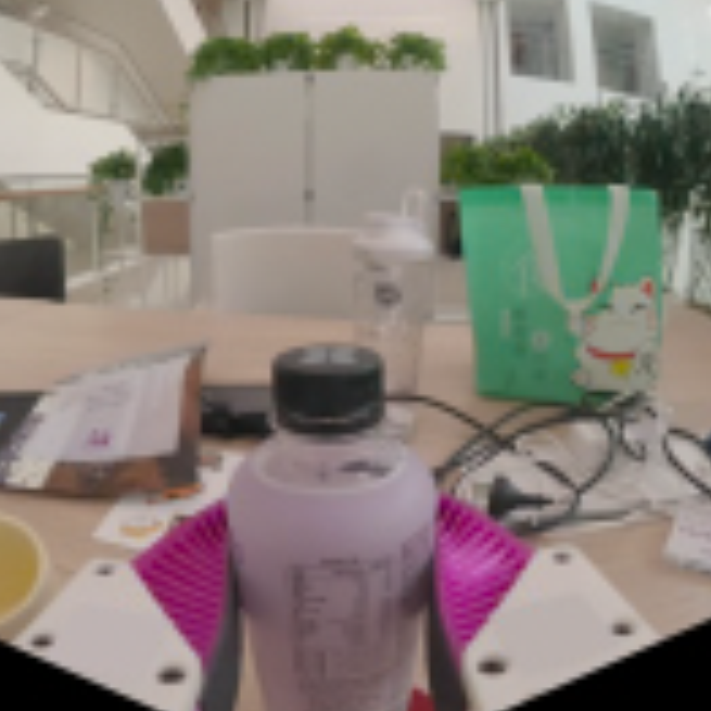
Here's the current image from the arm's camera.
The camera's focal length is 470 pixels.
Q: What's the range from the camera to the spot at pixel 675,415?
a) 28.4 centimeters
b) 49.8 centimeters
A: b)
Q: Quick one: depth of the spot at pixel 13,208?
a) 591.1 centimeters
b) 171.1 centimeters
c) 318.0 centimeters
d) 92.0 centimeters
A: c)
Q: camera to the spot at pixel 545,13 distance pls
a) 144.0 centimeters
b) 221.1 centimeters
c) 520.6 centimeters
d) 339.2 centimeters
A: c)
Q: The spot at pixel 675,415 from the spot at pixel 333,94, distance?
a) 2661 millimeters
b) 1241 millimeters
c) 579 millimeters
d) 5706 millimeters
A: a)
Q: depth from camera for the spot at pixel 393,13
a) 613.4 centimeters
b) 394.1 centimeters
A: a)
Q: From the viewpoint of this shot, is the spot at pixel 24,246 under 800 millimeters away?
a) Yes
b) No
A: b)
